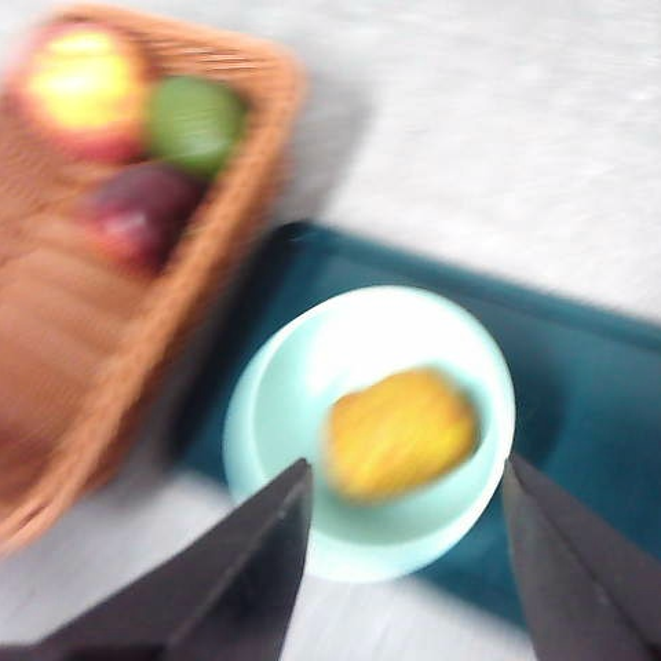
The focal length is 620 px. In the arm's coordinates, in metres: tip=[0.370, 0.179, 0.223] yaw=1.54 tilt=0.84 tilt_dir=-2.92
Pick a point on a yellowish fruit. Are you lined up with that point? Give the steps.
Yellowish fruit: pixel (196, 126)
Spot straight below the gripper: (510, 558)
Error right in the image ~ -0.145 m
Error up in the image ~ 0.213 m
Image right, in the arm's axes = (cos(yaw), sin(yaw)) = (cos(1.54), sin(1.54)) = (0.031, 1.000)
Image up, in the arm's axes = (-sin(yaw), cos(yaw)) = (-1.000, 0.031)
Move = error right * image right + error up * image up = -0.145 * (0.031, 1.000) + 0.213 * (-1.000, 0.031) = (-0.217, -0.138) m
Target = tip + move = (0.370, 0.179) + (-0.217, -0.138) = (0.153, 0.041) m
Distance to move = sqrt((-0.217)**2 + (-0.138)**2) = 0.257 m
Lined up (within 0.02 m)? 0.257 >= 0.02, so no
